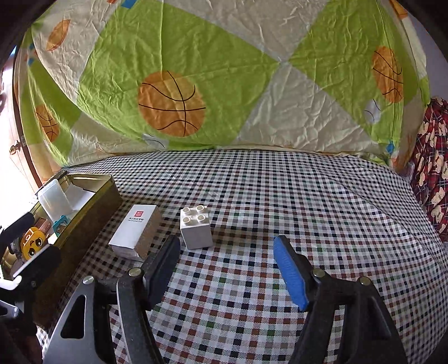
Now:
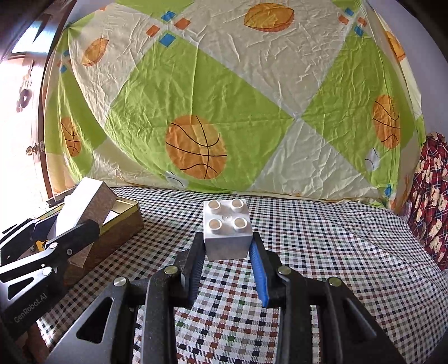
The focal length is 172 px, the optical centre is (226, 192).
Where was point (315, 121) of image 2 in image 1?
[305, 66]
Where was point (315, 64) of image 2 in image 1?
[302, 7]
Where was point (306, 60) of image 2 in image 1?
[291, 2]
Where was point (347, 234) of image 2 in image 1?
[347, 193]
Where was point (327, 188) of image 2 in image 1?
[322, 139]
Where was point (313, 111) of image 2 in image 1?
[302, 54]
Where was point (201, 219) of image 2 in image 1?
[181, 181]
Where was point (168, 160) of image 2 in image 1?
[143, 121]
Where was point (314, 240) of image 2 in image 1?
[309, 200]
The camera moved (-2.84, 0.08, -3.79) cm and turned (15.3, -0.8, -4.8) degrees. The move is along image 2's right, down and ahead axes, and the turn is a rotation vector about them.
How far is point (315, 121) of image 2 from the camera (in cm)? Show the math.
Same point in image 1: (305, 66)
Lens distortion: too large to triangulate
Estimated depth ≈ 34.0 cm
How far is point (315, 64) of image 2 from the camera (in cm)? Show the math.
Same point in image 1: (302, 7)
Lens distortion: too large to triangulate
Estimated depth ≈ 28.7 cm
